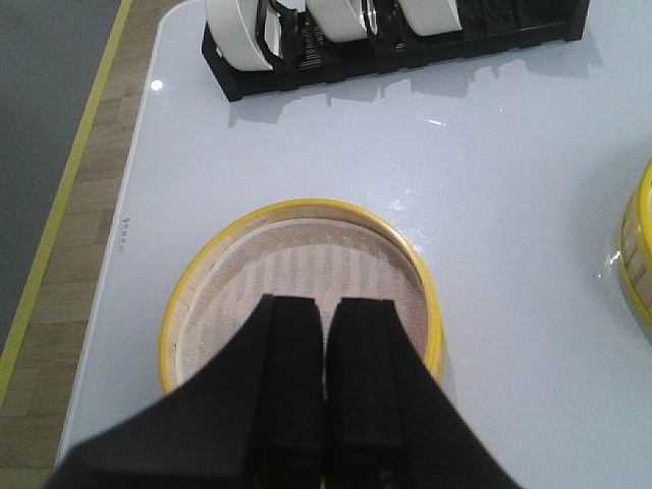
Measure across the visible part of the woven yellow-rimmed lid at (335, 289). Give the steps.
Real size ≈ 21.6 cm
Edges: (170, 298), (433, 285)
Size in pixels = √((433 − 170)² + (298 − 285)²) = 263 px
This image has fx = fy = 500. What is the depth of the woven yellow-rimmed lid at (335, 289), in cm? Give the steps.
Depth = focal length × real size / size in pixels = 500 × 21.6 / 263 = 41.1 cm
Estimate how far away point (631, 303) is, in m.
0.382
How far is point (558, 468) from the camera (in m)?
0.347
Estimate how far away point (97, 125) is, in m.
2.053
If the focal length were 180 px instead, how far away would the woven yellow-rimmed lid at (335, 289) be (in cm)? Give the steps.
Depth = focal length × real size / size in pixels = 180 × 21.6 / 263 = 14.8 cm
